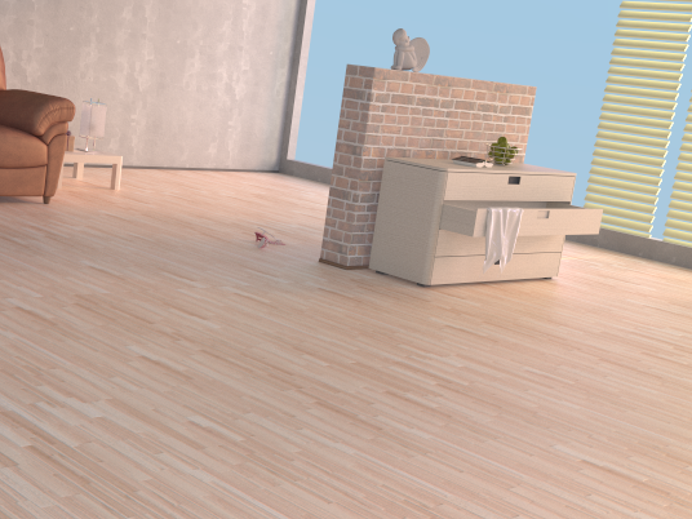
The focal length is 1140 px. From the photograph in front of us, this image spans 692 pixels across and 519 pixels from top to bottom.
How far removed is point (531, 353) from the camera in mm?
4767

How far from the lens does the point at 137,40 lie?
9172 millimetres

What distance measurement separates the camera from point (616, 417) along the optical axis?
3992 millimetres

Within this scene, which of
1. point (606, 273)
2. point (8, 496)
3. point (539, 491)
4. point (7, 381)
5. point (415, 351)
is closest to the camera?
point (8, 496)

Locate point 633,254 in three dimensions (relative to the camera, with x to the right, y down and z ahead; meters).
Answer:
(1.97, -0.03, 8.18)

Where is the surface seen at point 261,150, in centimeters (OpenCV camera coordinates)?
(-77, -99, 1039)

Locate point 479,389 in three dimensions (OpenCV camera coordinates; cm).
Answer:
(47, 46, 409)

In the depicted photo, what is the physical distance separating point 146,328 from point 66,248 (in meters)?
1.51

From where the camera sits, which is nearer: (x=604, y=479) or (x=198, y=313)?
(x=604, y=479)

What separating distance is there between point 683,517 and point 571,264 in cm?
434

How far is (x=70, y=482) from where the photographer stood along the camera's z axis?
269 centimetres

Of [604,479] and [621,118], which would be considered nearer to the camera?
[604,479]

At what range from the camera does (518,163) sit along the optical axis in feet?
22.3

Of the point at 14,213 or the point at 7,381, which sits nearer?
the point at 7,381

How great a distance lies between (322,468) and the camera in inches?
121

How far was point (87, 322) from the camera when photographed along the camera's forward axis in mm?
4216

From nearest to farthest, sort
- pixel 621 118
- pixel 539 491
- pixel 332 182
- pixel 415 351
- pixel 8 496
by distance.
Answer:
pixel 8 496 < pixel 539 491 < pixel 415 351 < pixel 332 182 < pixel 621 118

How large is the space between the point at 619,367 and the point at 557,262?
1.95m

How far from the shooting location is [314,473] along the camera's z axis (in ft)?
9.88

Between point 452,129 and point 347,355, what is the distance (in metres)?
2.48

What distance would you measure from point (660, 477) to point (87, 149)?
553 cm

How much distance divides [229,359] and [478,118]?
3.07m

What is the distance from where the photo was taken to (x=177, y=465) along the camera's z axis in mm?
2913
